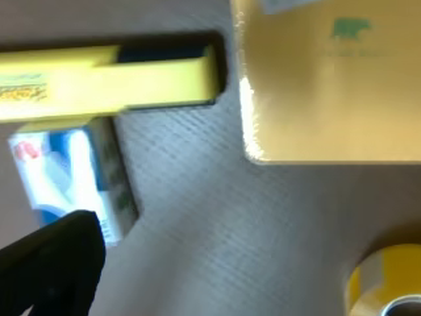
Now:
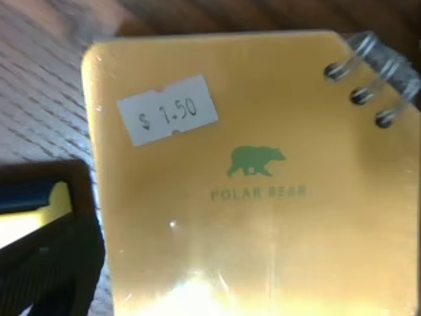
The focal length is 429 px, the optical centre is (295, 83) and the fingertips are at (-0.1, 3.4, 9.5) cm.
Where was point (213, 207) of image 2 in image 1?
[318, 62]
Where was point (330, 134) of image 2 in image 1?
[406, 10]
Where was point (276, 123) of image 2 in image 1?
[367, 0]
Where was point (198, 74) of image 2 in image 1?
out of view
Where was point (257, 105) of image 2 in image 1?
out of view
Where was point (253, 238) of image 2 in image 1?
[345, 88]
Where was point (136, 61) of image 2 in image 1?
out of view
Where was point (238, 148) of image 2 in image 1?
[338, 18]
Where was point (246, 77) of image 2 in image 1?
out of view
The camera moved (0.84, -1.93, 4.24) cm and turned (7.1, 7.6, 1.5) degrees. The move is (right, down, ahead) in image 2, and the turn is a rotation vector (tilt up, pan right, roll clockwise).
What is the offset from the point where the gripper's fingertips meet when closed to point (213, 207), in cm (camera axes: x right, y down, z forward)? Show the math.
Same point in image 1: (318, 62)
Lens distortion: small
With the camera's turn undone = (318, 62) rotated by (-7.1, -7.6, -1.5) degrees = (261, 115)
Shift in y = 115 - 207 = -92 px
Pixels from centre = 115 - 83 = 32 px
Depth = (focal length * move down - pixels from centre * move ahead) / shift = (429 * (-1.93) - 32 * 4.24) / (-92) = (-827.97 - 135.68) / (-92) = -963.65 / (-92) = 10.5 cm
Right of the camera = (x - centre x) * depth / focal length = (213 - 295) * 10.5 / 429 = -2.0 cm
Down from the camera = (y - centre y) * depth / focal length = (207 - 83) * 10.5 / 429 = 3.0 cm
Offset = (right, down, depth) - fingertips = (-2.0, 3.0, 10.5) - (-0.1, 3.4, 9.5) = (-1.9, -0.4, 1.0) cm
Between the fingers? maybe
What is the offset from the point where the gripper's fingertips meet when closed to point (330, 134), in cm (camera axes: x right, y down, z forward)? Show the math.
Same point in image 1: (406, 10)
Lens distortion: small
With the camera's turn undone = (406, 10) rotated by (-7.1, -7.6, -1.5) degrees = (345, 63)
Shift in y = 63 - 134 = -71 px
Pixels from centre = 63 - 83 = -20 px
Depth = (focal length * move down - pixels from centre * move ahead) / shift = (429 * (-1.93) - (-20) * 4.24) / (-71) = (-827.97 - (-84.8)) / (-71) = -743.17 / (-71) = 10.5 cm
Right of the camera = (x - centre x) * depth / focal length = (330 - 295) * 10.5 / 429 = 0.9 cm
Down from the camera = (y - centre y) * depth / focal length = (134 - 83) * 10.5 / 429 = 1.2 cm
Offset = (right, down, depth) - fingertips = (0.9, 1.2, 10.5) - (-0.1, 3.4, 9.5) = (1.0, -2.2, 1.0) cm
Between the fingers? no
